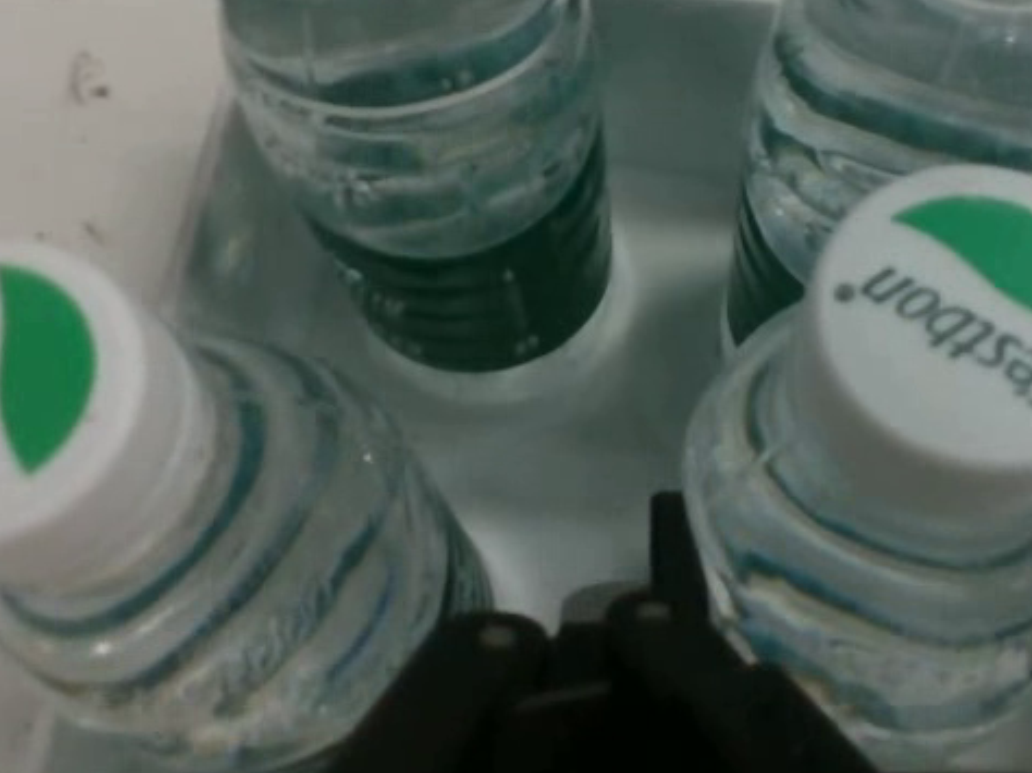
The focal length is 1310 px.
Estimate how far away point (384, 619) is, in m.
0.182
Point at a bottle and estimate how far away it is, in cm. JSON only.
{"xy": [203, 541], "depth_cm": 14.4}
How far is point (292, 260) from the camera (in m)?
0.304
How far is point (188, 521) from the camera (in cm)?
13.9
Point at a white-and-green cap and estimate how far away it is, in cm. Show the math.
Position in the image: (83, 421)
Edges: (82, 262), (82, 578)
Apparent span = 578 − 262 = 316 px
Real span ≈ 3.2 cm
Distance from the camera = focal length × real span ÷ apparent span = 1310 × 3.2 ÷ 316 = 13.3 cm
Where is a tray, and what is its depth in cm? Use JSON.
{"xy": [551, 484], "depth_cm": 30.7}
